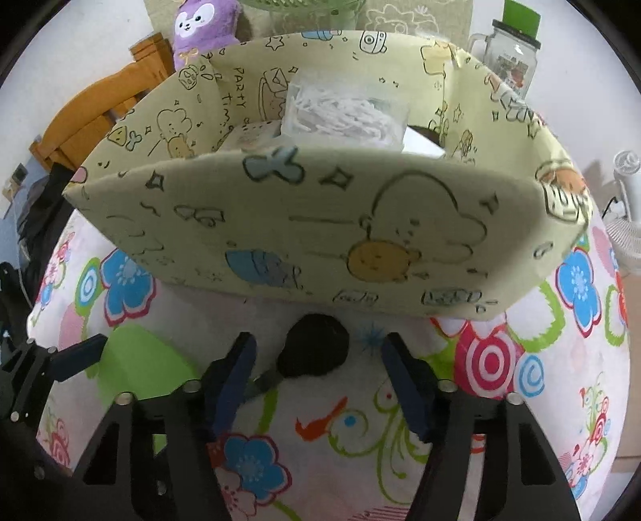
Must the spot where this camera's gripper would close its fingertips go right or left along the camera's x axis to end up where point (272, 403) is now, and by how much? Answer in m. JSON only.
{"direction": "left", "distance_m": 0.025}

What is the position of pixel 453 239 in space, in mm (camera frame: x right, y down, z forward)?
(32, -8, 51)

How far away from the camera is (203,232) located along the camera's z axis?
0.222ft

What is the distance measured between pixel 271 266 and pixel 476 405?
86mm

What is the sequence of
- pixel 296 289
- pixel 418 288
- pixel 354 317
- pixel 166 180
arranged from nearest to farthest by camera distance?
pixel 166 180
pixel 418 288
pixel 296 289
pixel 354 317

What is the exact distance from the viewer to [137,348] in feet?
0.377

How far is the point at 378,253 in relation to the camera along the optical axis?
0.208ft

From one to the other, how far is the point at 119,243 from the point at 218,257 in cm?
6.1

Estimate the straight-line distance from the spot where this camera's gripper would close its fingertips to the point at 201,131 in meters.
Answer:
0.163

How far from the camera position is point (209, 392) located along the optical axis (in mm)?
70

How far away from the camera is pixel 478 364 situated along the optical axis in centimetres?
11.0

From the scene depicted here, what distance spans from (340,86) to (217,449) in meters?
0.238

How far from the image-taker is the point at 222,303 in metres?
0.137

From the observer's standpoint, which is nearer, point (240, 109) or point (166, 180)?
point (166, 180)

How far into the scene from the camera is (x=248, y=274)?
0.093 metres

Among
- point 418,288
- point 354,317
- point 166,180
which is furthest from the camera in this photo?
point 354,317

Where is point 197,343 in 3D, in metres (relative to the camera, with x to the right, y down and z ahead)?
(-0.071, 0.041, 0.129)

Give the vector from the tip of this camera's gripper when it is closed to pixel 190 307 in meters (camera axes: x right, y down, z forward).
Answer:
(-0.081, -0.016, 0.009)

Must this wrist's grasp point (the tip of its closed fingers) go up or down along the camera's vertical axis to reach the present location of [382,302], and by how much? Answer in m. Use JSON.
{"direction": "up", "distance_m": 0.025}

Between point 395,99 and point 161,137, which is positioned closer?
point 161,137

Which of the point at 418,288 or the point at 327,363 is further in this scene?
the point at 327,363

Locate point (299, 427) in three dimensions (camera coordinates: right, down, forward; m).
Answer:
(-0.009, 0.077, 0.107)

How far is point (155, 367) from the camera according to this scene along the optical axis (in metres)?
0.110

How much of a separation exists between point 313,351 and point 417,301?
5.6 centimetres

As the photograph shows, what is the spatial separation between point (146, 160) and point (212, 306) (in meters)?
0.095

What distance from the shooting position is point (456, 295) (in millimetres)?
79
